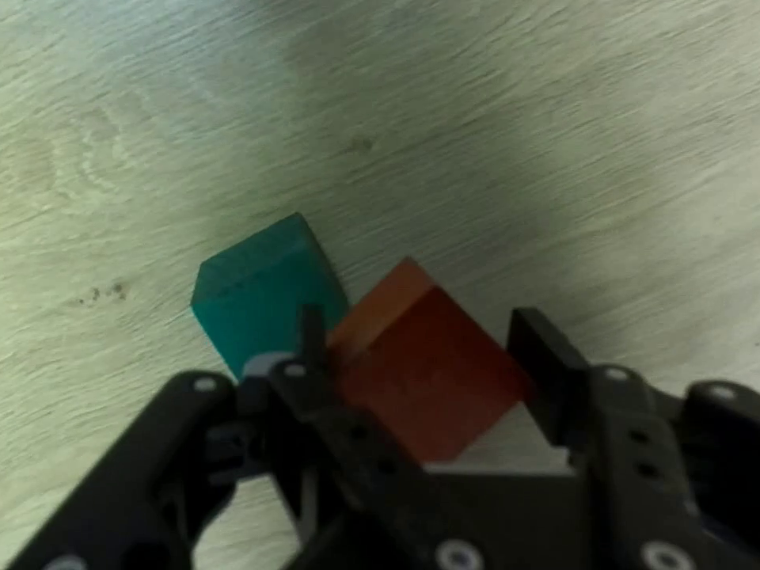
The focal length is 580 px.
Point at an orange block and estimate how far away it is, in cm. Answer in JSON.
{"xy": [424, 369], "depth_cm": 15.0}
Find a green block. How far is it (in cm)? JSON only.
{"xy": [266, 278], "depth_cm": 21.2}
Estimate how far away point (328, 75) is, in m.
0.239
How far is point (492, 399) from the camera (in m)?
0.153
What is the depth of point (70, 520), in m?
0.082
